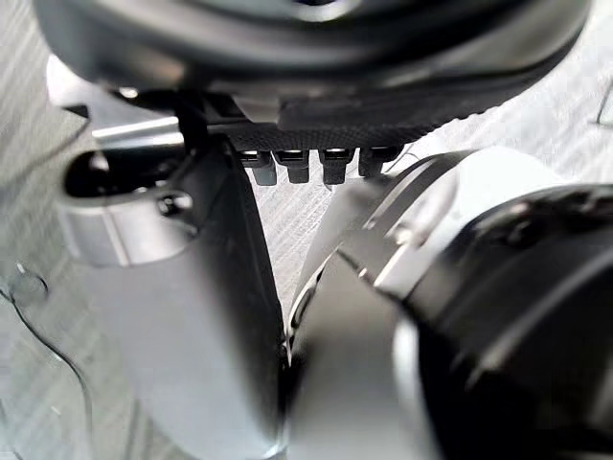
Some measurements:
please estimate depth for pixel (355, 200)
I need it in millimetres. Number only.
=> 144
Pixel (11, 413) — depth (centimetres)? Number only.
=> 82.1
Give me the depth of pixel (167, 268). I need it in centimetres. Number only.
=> 4.7
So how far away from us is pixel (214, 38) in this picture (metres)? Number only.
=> 0.042
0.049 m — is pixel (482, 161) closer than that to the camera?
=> no
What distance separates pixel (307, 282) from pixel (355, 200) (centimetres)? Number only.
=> 4.9
